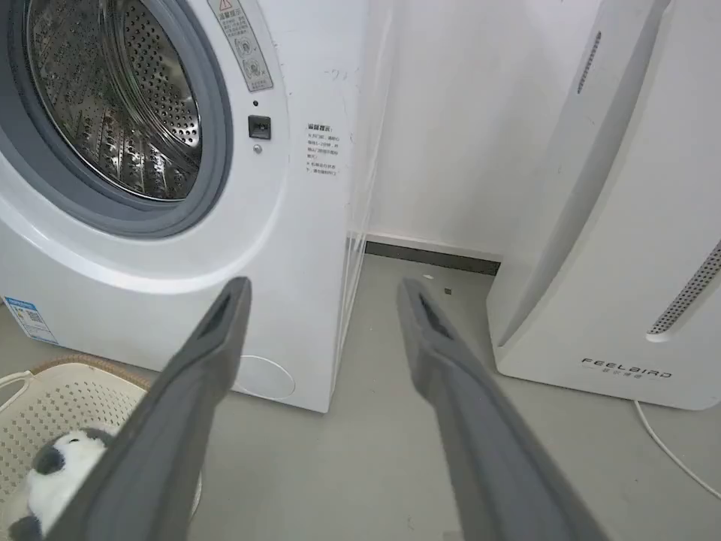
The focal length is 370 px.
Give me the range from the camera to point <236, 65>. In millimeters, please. Roughly 325 millimeters.
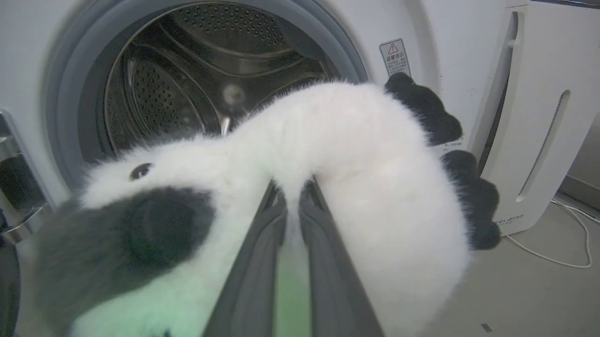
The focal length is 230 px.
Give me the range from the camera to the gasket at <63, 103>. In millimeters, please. Roughly 193 millimeters.
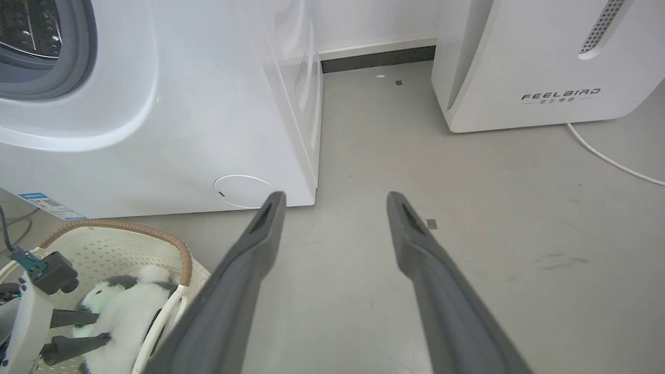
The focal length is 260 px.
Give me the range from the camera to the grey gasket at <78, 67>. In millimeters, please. Roughly 284 millimeters.
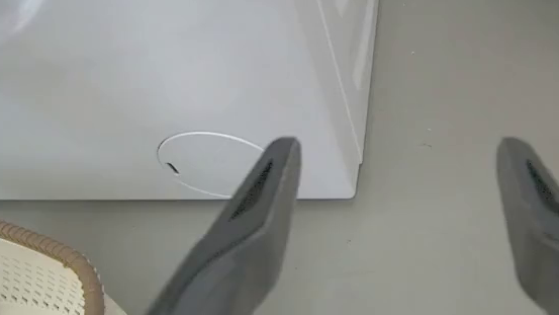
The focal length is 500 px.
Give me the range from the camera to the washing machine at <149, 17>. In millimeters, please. Roughly 337 millimeters.
